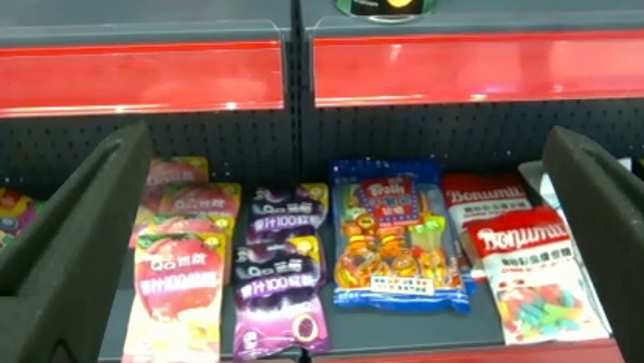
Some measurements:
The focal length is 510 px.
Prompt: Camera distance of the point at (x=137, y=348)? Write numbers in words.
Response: fifty-eight centimetres

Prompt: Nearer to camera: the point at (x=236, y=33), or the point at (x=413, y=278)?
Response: the point at (x=236, y=33)

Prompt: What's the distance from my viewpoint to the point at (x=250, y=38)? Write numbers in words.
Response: twenty-eight centimetres

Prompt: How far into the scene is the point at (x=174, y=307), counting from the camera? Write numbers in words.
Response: sixty centimetres

